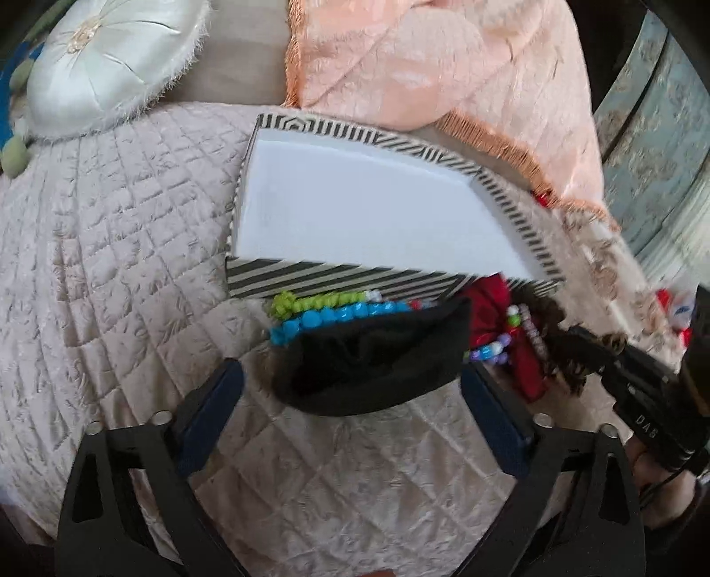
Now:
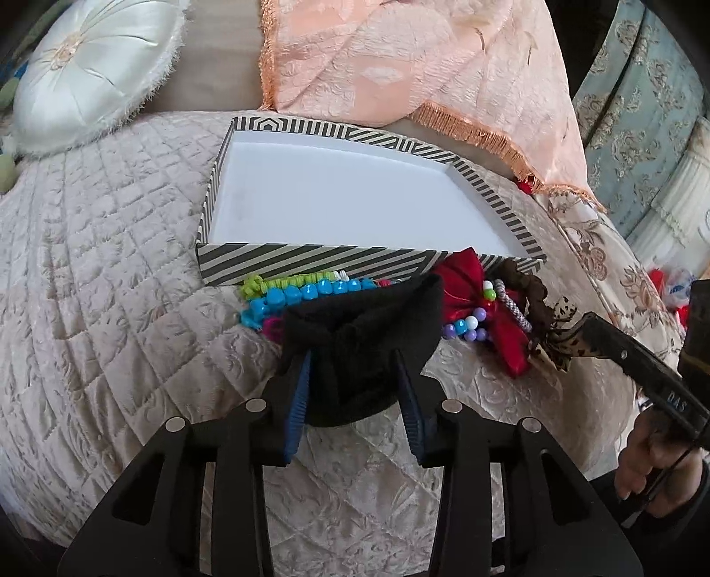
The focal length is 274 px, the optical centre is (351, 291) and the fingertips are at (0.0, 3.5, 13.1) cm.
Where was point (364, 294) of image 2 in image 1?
[397, 317]
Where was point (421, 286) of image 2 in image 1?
[454, 312]
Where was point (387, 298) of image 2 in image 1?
[419, 321]
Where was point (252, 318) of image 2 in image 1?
[283, 338]
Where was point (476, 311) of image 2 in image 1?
[501, 337]
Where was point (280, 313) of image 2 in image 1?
[314, 335]
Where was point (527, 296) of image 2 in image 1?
[545, 320]
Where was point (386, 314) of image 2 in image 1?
[416, 337]
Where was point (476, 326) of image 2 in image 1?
[500, 352]
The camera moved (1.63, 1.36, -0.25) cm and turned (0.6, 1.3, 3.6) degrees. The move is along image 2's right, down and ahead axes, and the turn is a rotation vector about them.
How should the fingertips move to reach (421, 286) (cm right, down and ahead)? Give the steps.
Same point in image 1: (454, 312)
Lens distortion: too large to triangulate
Depth by eye ~ 13.9 cm
Right of the camera ~ 3.7 cm
Down from the camera ~ -0.3 cm
Offset = (right, down, depth) - fingertips = (3.7, -0.3, 13.9) - (0.0, 3.5, 13.1) = (3.7, -3.8, 0.8) cm
Would closing now pinch that exact spot? no
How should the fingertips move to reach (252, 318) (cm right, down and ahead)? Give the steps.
Same point in image 1: (283, 338)
Lens distortion: small
Corrected for the turn = (283, 338) rotated by (-0.6, -1.3, -3.6) degrees = (279, 346)
Parallax in y = 346 - 318 = 28 px
Pixels from centre = 346 - 291 = 55 px
Depth = (focal length * move down - pixels from centre * move ahead) / parallax = (274 * 1.36 - 55 * (-0.25)) / 28 = (372.64 - (-13.75)) / 28 = 386.39 / 28 = 13.8 cm
Right of the camera ~ -5.2 cm
Down from the camera ~ 1.5 cm
Offset = (right, down, depth) - fingertips = (-5.2, 1.5, 13.8) - (0.0, 3.5, 13.1) = (-5.2, -2.0, 0.7) cm
Would closing now pinch that exact spot? no
